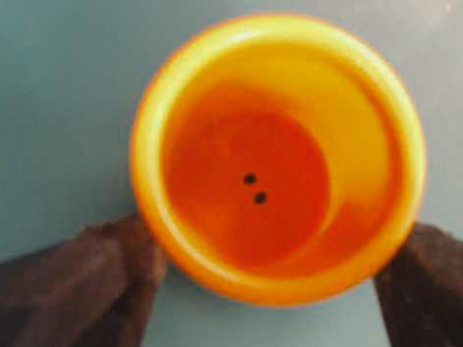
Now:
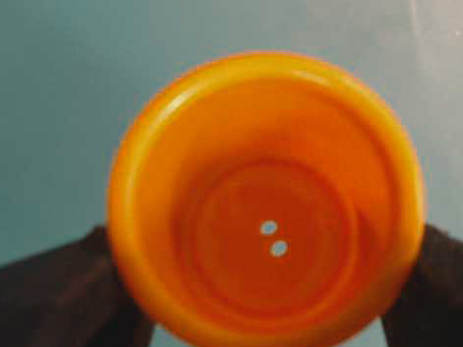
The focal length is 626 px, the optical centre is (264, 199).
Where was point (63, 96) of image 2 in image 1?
out of view
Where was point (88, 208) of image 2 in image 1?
out of view
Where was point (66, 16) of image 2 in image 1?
out of view
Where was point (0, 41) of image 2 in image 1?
out of view
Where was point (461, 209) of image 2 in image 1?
out of view
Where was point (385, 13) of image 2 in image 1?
out of view
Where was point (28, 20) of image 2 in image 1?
out of view
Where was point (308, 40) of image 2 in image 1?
out of view
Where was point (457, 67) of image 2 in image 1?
out of view
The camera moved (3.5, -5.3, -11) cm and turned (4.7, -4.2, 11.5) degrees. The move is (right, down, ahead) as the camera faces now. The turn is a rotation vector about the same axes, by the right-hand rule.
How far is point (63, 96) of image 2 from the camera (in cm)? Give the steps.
In image 1: out of view, so can't triangulate
Estimated depth ≈ 31.1 cm
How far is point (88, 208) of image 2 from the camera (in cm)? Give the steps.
In image 1: out of view, so can't triangulate
Estimated depth ≈ 30.1 cm
